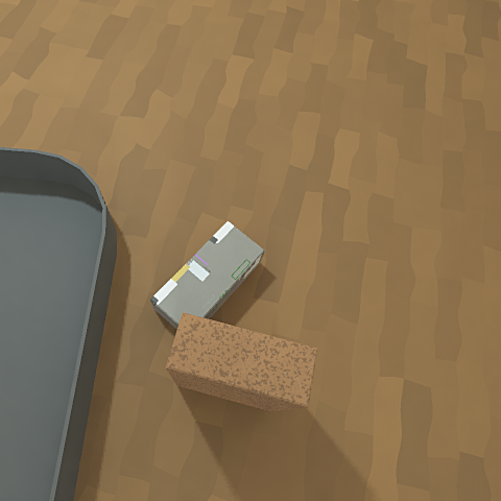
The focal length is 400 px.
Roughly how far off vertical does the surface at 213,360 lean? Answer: about 90°
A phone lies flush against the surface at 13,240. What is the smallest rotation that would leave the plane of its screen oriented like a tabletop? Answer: about 0°
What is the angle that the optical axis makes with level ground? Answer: about 66°
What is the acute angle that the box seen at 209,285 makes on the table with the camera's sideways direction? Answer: about 51°
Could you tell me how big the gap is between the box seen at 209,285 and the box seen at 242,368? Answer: about 0.2 inches
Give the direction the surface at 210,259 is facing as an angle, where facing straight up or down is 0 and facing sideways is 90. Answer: about 0°
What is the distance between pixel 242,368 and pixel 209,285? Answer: about 3.8 inches
